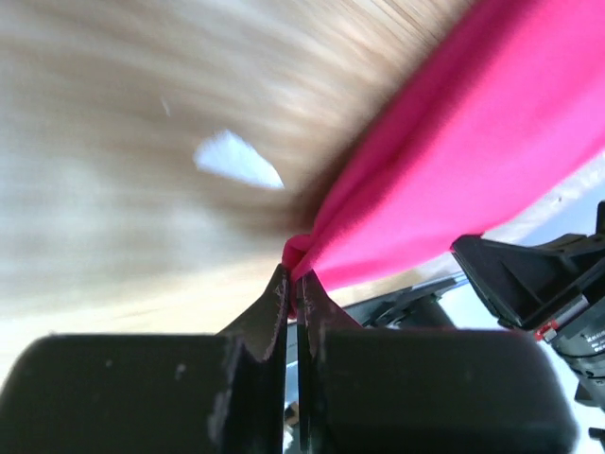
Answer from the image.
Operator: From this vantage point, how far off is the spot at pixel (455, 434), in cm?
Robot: Close to 2.9 centimetres.
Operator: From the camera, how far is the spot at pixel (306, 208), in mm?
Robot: 145 millimetres from the camera.
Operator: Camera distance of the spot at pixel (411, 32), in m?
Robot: I'd estimate 0.096 metres.
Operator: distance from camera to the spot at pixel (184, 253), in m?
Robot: About 0.126 metres.
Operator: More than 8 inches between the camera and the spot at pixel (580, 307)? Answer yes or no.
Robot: yes
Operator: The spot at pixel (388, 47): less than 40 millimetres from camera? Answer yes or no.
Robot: no
